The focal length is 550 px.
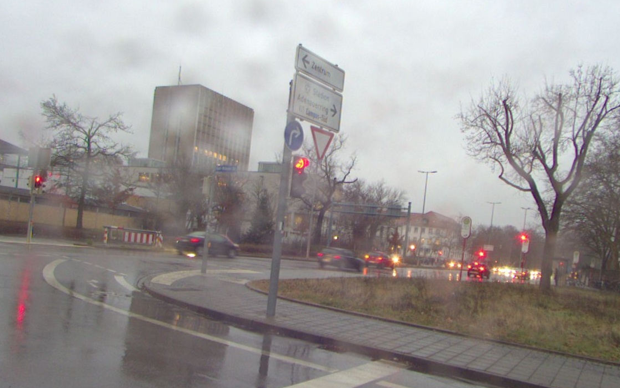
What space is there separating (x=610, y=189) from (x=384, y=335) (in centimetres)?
4856

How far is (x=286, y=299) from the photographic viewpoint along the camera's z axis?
1349 centimetres

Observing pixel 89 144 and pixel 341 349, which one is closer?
pixel 341 349

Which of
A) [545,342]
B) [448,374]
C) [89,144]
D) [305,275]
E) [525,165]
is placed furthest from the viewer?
[89,144]

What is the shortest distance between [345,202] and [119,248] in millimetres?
47075

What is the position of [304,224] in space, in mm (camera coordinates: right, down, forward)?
(-715, 3676, 68022)

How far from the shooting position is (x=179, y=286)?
1439 cm

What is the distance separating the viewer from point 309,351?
333 inches

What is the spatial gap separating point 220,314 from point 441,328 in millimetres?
4593

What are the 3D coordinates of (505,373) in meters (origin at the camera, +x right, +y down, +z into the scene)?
(2.89, 2.55, 7.95)

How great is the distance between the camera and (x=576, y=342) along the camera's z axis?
10721 millimetres

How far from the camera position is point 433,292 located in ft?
54.9

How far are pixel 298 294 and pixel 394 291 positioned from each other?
4277 mm

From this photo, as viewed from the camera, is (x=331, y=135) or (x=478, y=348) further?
(x=331, y=135)

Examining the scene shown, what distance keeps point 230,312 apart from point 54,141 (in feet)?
161

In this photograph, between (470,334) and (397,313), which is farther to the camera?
(397,313)

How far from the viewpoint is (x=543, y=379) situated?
7.89 m

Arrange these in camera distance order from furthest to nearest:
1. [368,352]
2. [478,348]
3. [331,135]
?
[331,135] → [478,348] → [368,352]

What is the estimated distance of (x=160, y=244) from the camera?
1245 inches

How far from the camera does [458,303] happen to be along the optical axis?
13297mm

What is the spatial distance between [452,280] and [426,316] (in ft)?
33.3

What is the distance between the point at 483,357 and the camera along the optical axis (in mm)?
8958

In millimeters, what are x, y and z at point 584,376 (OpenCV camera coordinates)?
(4298, 2737, 8456)
